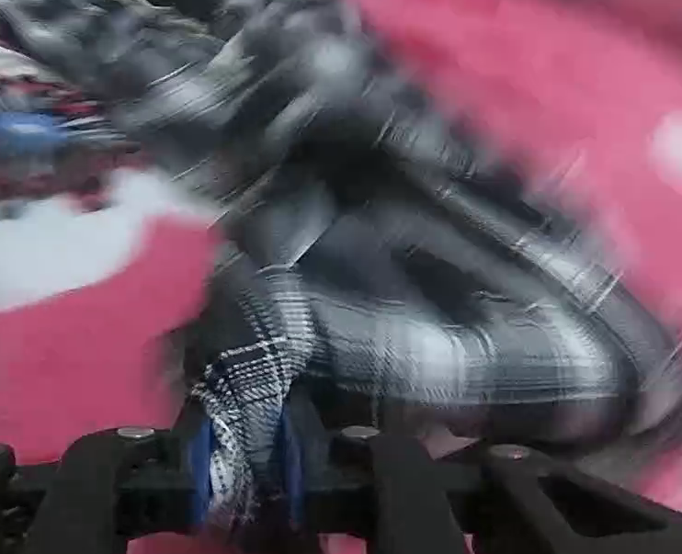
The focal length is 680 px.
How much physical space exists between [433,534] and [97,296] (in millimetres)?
184

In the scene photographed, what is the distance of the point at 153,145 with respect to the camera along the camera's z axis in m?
0.306

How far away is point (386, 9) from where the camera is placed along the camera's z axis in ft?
1.899

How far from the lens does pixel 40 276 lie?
23.3 centimetres

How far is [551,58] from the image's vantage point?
552 millimetres

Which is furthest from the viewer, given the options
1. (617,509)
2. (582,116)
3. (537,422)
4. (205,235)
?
(582,116)

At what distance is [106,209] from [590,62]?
0.461 m

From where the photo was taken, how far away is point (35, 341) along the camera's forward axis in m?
0.210

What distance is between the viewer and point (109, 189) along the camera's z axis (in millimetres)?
278

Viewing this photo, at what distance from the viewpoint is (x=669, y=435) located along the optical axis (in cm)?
22.5

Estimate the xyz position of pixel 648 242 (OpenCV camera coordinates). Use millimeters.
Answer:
(161, -17, 335)

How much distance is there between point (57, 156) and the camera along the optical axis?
0.288 meters

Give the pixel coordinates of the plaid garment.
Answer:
[320,186]

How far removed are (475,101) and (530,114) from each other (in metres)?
0.040

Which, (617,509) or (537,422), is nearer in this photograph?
(617,509)

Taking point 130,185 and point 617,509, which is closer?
point 617,509

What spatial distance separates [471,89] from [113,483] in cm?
42.9

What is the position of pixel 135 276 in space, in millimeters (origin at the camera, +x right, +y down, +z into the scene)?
(-74, 0, 242)
